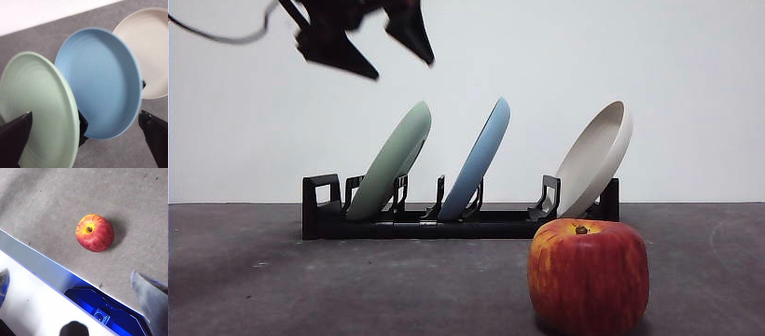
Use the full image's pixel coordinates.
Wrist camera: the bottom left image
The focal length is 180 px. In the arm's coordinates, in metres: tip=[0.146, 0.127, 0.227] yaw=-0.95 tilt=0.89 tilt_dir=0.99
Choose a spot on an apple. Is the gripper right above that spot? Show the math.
Apple: at (94, 232)
Spot straight below the gripper: (120, 304)
Error right in the image ≈ -0.022 m
Error up in the image ≈ 0.115 m
Image right, in the arm's axes = (cos(yaw), sin(yaw)) = (cos(-0.95), sin(-0.95)) = (0.582, -0.813)
Image up, in the arm's axes = (-sin(yaw), cos(yaw)) = (0.813, 0.582)
Move = error right * image right + error up * image up = -0.022 * (0.582, -0.813) + 0.115 * (0.813, 0.582) = (0.081, 0.085) m
Target = tip + move = (0.146, 0.127) + (0.081, 0.085) = (0.227, 0.212) m
Distance to move = sqrt(0.081^2 + 0.085^2) = 0.117 m
Lined up (within 0.02 m)? 0.117 >= 0.02, so no
